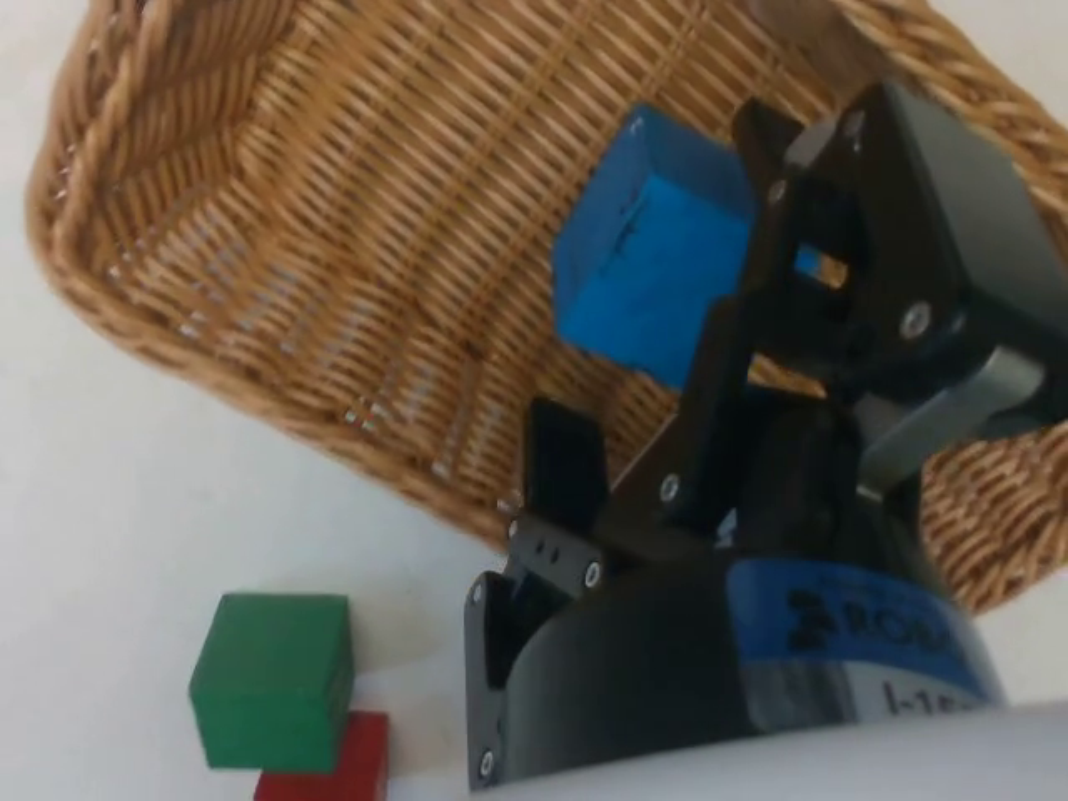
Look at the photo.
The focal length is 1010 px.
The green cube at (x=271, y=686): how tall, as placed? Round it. 2 inches
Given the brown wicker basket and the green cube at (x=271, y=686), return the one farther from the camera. The green cube
